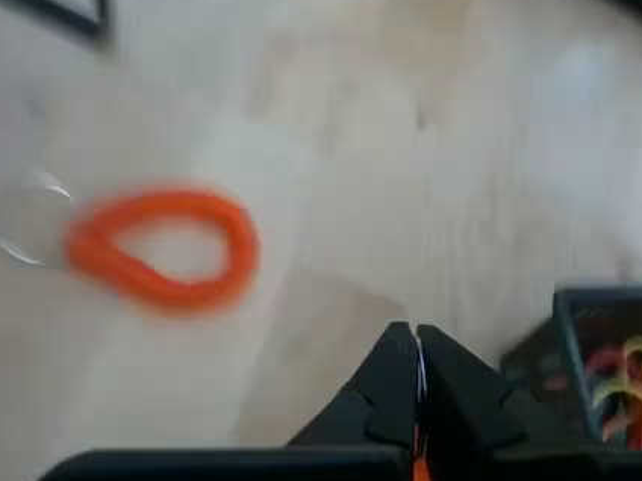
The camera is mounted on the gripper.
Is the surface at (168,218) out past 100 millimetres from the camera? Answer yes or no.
Yes

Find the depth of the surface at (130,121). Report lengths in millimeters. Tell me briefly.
It's roughly 178 millimetres from the lens.

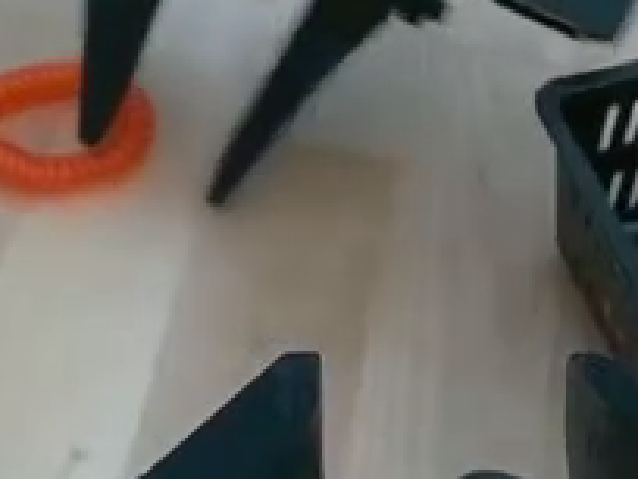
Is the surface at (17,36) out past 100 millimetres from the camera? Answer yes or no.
Yes

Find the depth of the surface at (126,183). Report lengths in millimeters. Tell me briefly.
It's roughly 274 millimetres from the lens.

